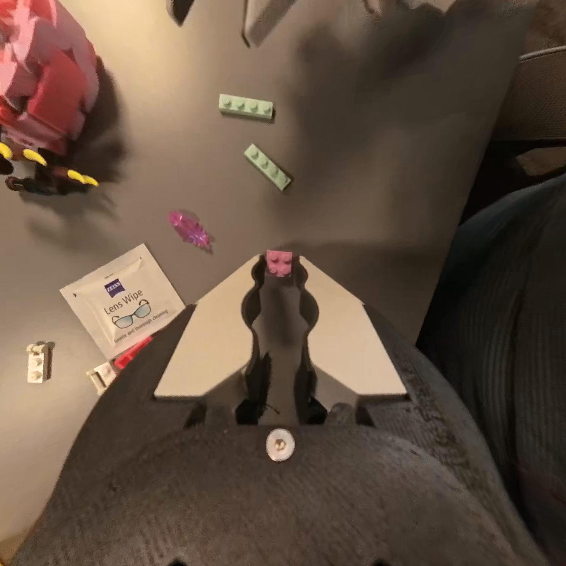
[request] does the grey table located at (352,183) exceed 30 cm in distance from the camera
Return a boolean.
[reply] false
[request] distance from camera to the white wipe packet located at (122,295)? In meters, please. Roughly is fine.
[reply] approx. 0.14 m
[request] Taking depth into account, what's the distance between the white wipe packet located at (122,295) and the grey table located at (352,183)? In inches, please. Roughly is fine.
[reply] approx. 6 in
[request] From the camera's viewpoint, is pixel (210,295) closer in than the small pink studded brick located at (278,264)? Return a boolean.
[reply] true
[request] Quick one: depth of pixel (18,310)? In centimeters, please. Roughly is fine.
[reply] approx. 14 cm
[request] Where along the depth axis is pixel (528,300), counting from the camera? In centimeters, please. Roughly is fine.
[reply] approx. 15 cm
